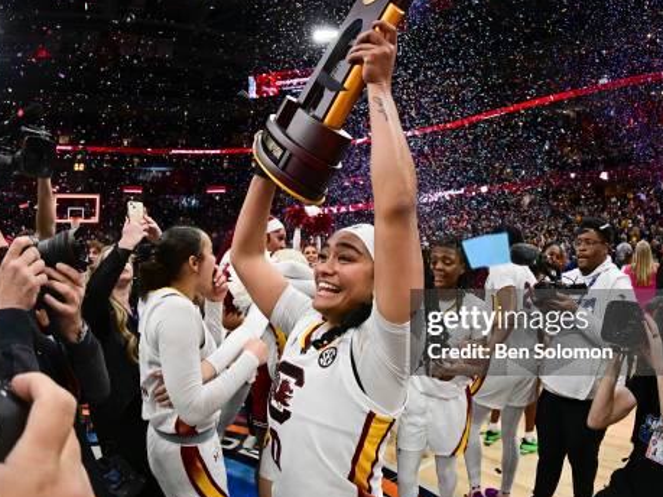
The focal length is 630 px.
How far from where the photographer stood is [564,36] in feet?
56.5

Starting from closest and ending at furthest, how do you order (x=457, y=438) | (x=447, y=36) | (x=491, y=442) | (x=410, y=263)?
(x=410, y=263) < (x=457, y=438) < (x=491, y=442) < (x=447, y=36)

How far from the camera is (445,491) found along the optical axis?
12.0 ft

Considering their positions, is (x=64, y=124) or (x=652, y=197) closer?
(x=652, y=197)

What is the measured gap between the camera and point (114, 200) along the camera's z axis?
2575 cm

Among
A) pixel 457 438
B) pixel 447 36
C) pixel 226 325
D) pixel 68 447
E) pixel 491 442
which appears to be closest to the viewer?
pixel 68 447

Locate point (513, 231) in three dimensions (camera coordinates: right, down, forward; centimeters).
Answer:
(163, -15, 570)

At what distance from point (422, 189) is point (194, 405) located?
2305cm

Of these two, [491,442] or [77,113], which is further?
[77,113]

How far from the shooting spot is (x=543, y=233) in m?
15.7

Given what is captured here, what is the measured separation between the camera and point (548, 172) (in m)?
21.0

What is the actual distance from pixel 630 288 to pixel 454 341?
1262 millimetres

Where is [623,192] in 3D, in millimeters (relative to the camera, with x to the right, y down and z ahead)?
(8981, -1715, 19492)

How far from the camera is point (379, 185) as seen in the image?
138 cm

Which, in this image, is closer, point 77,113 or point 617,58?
point 617,58

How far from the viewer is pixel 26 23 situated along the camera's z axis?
1748 centimetres

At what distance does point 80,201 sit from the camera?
23.2m

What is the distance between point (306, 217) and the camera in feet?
20.2

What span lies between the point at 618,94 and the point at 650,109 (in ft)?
5.99

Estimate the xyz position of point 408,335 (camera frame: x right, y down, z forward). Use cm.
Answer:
(18, 20, 146)

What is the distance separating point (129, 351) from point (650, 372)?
217cm

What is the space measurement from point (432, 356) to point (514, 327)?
3.14 feet

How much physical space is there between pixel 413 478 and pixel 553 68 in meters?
16.4
